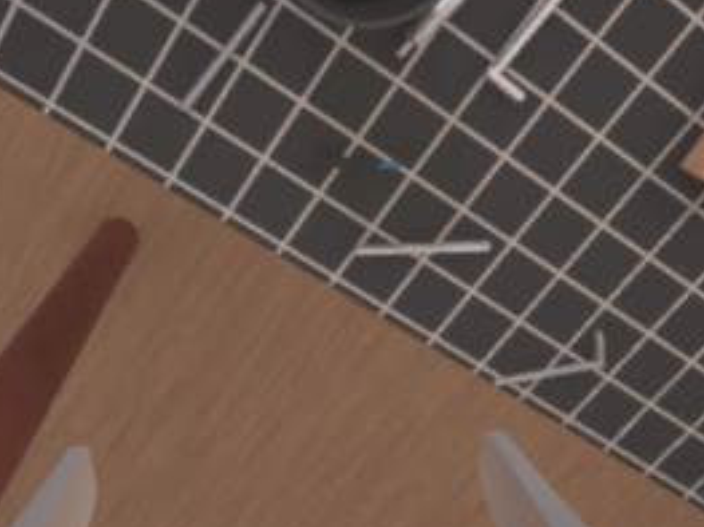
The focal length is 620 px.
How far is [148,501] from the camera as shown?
151.1 centimetres

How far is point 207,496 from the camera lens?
1.527m

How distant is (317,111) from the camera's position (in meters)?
0.348

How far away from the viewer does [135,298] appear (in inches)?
51.19

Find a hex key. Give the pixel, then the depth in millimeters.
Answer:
[523,38], 343 millimeters

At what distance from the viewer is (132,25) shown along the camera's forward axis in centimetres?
31.6

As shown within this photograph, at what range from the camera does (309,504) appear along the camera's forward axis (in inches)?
61.99

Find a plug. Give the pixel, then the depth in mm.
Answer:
(349, 161), 356 mm
